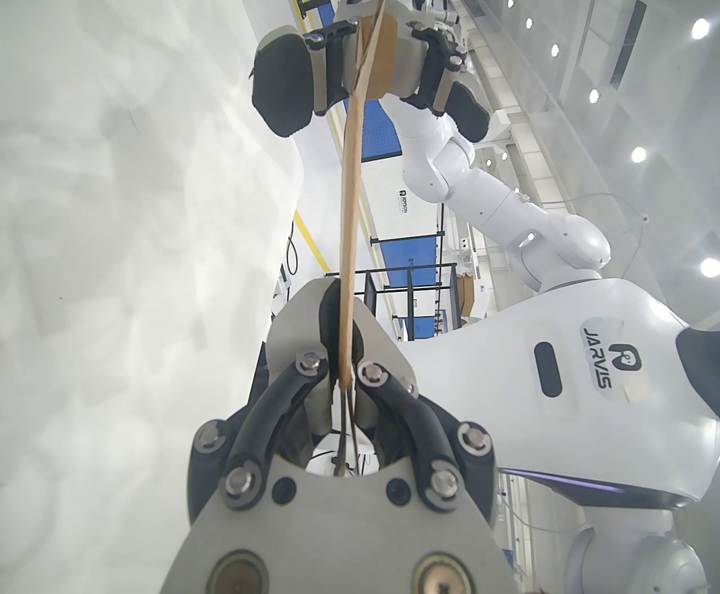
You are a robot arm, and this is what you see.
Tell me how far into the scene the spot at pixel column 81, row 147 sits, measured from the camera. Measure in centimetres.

The spot at pixel column 81, row 147 sits about 18.8 cm away.

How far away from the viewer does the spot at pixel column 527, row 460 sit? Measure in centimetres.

I'd say 32.1 cm.

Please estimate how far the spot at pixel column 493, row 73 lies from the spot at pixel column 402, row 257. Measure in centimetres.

Roughly 415.6 cm in a straight line.

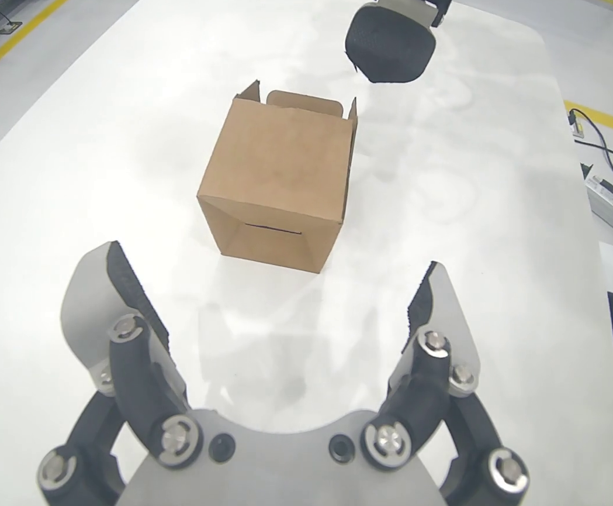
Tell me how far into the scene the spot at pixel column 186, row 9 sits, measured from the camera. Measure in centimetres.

The spot at pixel column 186, row 9 sits about 35.6 cm away.

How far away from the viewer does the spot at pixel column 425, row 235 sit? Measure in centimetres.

I'd say 25.0 cm.

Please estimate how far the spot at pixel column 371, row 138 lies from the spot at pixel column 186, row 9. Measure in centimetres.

Roughly 32.7 cm in a straight line.

